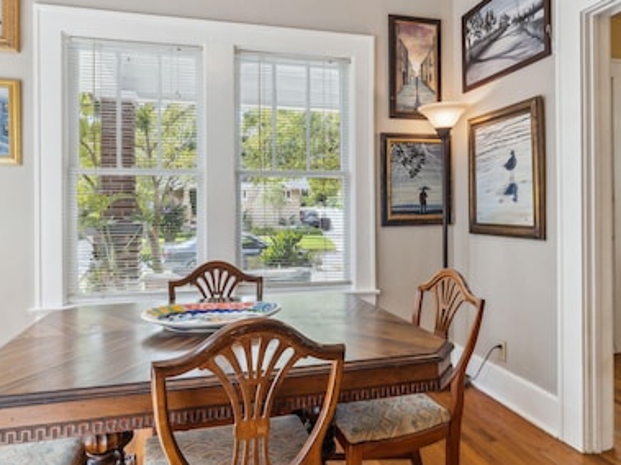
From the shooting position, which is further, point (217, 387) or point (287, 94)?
point (287, 94)

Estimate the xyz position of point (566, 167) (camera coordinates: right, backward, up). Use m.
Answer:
(1.32, -2.38, 0.34)

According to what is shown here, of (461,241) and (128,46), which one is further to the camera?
(461,241)

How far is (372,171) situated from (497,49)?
1.09 m

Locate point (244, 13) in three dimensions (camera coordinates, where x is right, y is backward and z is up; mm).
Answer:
(-429, -2973, 1428)

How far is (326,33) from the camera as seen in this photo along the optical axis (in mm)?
3082

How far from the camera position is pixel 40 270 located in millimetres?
2724

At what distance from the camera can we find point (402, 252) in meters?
3.32

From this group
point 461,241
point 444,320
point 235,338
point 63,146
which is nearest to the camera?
point 235,338

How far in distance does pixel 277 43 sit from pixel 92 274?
6.17 feet

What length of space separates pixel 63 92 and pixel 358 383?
96.2 inches

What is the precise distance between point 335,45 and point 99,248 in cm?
202

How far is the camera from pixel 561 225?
7.98 ft

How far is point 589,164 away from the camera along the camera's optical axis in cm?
228

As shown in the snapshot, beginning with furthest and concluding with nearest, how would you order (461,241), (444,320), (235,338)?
1. (461,241)
2. (444,320)
3. (235,338)

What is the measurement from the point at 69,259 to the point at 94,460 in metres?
1.70

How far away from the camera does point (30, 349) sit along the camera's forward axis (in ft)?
5.02

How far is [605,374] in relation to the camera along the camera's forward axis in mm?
2344

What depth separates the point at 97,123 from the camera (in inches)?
111

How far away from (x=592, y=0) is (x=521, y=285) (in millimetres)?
1562

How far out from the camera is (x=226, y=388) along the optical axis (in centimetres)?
113

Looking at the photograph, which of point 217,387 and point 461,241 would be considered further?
point 461,241

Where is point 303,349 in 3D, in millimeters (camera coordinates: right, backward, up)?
(-17, -1144, -285)
